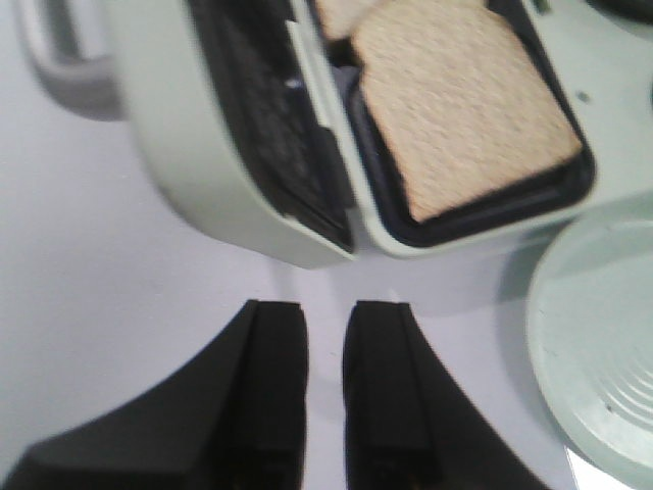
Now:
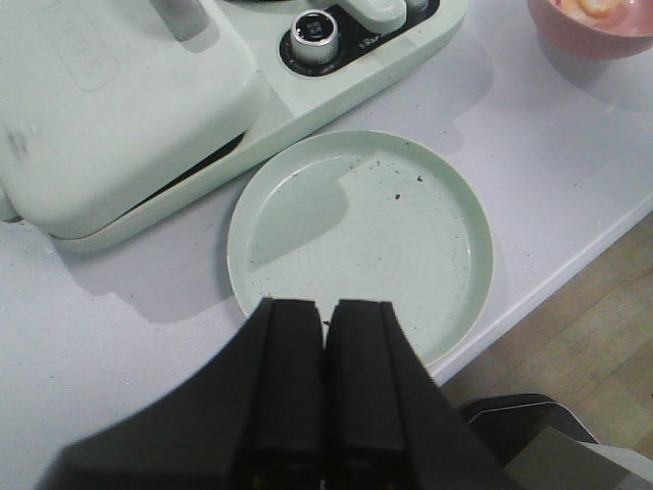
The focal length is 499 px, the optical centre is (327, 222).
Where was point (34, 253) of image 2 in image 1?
hidden
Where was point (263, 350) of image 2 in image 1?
on the gripper
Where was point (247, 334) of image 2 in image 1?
on the gripper
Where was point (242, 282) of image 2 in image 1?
[529, 330]
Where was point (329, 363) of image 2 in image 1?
on the gripper
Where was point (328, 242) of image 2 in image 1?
[628, 317]
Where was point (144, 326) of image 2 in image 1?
hidden
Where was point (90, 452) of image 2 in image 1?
on the gripper
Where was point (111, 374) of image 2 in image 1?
hidden
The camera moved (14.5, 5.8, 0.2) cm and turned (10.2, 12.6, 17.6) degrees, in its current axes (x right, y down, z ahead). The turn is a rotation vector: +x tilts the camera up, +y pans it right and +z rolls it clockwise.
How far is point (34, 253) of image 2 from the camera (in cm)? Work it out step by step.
In image 1: hidden, so can't triangulate
Depth by eye ≈ 36.5 cm
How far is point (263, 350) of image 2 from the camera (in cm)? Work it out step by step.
In image 1: it moves with the camera, so can't triangulate
Depth by eye ≈ 9.1 cm
